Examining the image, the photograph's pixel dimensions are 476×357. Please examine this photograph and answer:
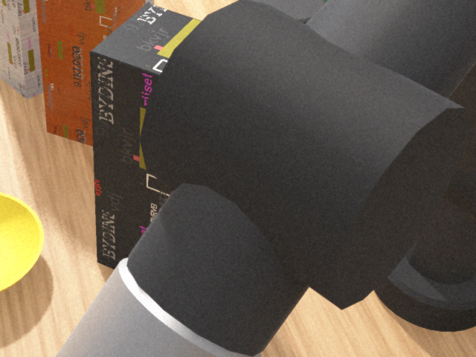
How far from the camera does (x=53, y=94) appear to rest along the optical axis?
0.722 m

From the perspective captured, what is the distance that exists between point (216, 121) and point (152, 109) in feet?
0.089

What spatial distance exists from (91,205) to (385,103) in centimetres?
47.7

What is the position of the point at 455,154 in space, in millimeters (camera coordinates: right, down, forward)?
(78, -9, 286)

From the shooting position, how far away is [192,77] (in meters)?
0.269

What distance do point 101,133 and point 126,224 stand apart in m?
0.082

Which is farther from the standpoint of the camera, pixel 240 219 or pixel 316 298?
pixel 316 298

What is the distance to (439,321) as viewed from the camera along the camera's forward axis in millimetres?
611

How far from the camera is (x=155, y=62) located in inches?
19.87

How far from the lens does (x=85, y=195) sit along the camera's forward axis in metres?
0.698

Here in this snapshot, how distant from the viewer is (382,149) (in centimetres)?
23.9

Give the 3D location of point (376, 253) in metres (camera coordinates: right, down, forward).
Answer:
(0.048, 0.026, 0.274)

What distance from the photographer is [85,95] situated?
0.710 m

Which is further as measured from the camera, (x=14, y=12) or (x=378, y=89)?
(x=14, y=12)

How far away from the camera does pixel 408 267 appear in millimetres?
623

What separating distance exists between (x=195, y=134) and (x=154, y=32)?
28.0 cm

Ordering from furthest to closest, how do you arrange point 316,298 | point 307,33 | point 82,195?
point 82,195 > point 316,298 > point 307,33

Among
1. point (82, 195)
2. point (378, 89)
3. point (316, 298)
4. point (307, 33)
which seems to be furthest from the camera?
point (82, 195)

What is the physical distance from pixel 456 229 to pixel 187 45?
0.360 meters

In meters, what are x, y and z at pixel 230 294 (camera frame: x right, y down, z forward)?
(-0.003, 0.039, 0.267)

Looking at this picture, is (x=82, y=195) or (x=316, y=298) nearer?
(x=316, y=298)

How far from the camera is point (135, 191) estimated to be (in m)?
0.570

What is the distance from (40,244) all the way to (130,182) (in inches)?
4.09
